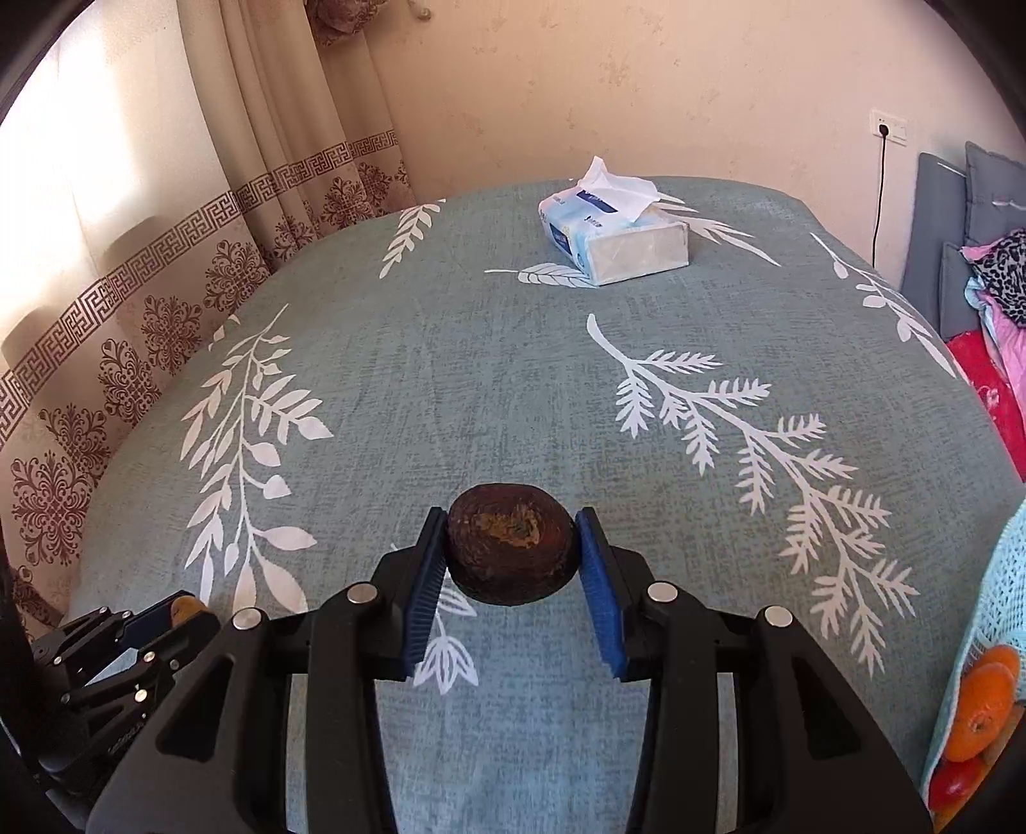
What's the camera's distance to the dark brown fruit at (x=514, y=551)? Report lengths in mm. Return JSON. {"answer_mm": 102}
Measure the width of the dark brown fruit at (x=514, y=551) from the image. Report lengths in mm. Return JSON. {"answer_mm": 36}
